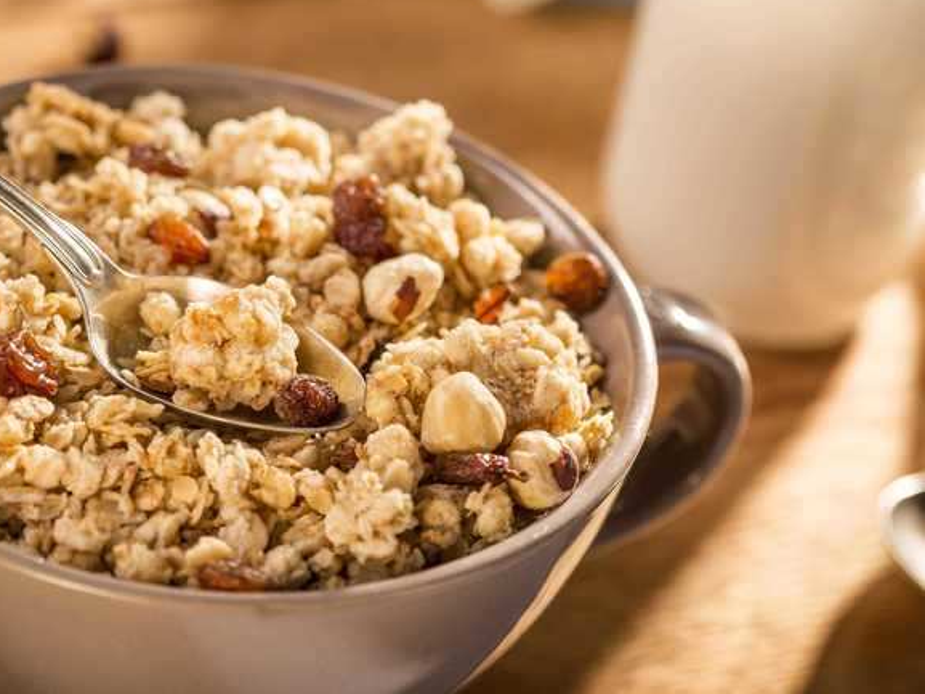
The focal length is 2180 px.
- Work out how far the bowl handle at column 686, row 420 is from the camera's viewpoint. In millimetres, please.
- 366 mm
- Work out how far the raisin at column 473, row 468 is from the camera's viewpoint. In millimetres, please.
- 308 mm
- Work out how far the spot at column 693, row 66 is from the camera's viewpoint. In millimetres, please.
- 423 mm
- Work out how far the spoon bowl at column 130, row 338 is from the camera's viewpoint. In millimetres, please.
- 327 mm
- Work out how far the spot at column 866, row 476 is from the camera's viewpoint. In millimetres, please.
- 417 mm
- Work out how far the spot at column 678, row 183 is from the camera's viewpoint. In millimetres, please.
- 433 mm
